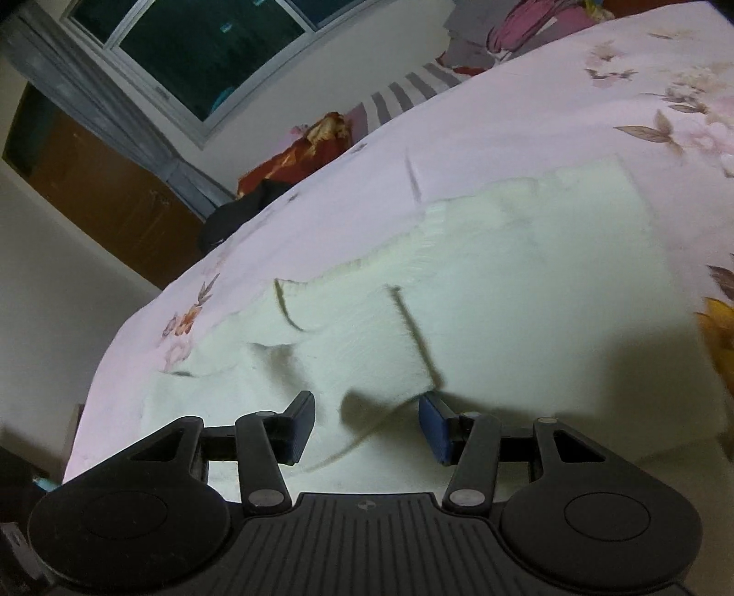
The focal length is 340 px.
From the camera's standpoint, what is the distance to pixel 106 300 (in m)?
2.08

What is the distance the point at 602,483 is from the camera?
0.05 m

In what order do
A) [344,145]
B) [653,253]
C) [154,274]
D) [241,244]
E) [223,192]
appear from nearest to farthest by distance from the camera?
[653,253], [241,244], [344,145], [223,192], [154,274]

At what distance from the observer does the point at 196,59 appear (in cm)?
132.9

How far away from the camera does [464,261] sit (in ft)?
0.65

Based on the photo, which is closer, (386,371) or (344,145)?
(386,371)

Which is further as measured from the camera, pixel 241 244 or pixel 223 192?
pixel 223 192

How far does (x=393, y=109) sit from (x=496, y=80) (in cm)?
110.5

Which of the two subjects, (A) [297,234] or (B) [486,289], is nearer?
(B) [486,289]

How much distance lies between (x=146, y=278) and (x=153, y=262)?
0.712 ft

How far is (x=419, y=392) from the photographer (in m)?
0.17

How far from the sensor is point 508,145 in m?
0.23

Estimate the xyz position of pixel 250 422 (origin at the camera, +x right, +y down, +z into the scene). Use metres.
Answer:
(-0.034, 0.030, 0.091)

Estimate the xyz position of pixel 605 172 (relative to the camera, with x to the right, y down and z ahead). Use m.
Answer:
(0.151, -0.092, 0.164)

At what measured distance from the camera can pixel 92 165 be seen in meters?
1.54

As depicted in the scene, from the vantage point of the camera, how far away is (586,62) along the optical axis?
22.4 centimetres

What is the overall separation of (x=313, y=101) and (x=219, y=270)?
158.6 cm

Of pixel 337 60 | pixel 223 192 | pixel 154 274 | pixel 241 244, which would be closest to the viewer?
pixel 241 244

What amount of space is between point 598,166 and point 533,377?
5.88 inches

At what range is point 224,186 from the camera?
1.89 metres

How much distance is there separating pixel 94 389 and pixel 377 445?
82.6 cm

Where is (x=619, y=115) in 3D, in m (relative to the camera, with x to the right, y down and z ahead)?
(0.198, -0.159, 0.178)

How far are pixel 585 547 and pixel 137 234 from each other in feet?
8.88
